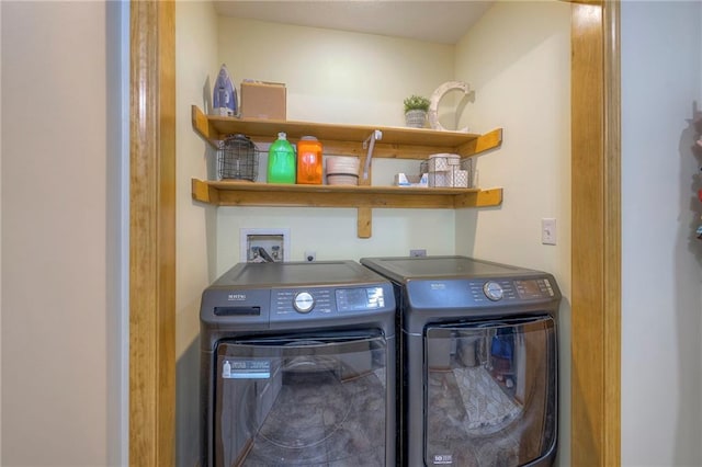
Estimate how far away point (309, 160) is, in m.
1.607
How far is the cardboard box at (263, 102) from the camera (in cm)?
153.2
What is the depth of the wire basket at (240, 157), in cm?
162.4
